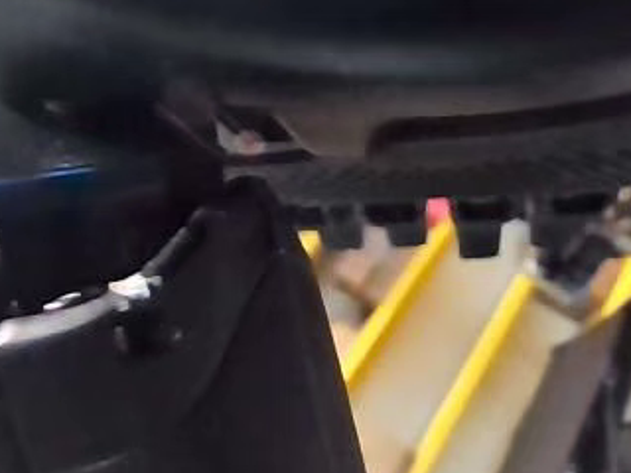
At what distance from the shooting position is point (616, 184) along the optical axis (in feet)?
0.25

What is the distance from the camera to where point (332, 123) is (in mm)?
64

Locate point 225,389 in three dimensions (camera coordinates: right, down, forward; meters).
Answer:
(-0.009, 0.015, 0.059)

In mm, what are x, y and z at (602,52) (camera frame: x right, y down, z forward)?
(27, -17, 55)

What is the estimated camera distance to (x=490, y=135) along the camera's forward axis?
64 mm

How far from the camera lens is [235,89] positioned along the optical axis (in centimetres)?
6.0

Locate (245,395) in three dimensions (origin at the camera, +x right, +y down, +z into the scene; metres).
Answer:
(-0.007, 0.016, 0.060)

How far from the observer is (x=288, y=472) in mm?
63

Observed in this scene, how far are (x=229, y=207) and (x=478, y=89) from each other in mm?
27

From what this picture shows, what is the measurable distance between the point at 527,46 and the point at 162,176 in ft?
0.12

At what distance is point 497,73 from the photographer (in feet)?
0.19

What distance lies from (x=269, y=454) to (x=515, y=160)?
4.3 cm

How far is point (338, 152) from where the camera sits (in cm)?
6.9

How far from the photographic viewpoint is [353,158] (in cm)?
7.0

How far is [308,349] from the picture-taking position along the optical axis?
67 mm

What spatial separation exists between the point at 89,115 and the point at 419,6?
0.03 metres

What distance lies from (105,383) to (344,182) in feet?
0.13

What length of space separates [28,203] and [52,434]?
21mm
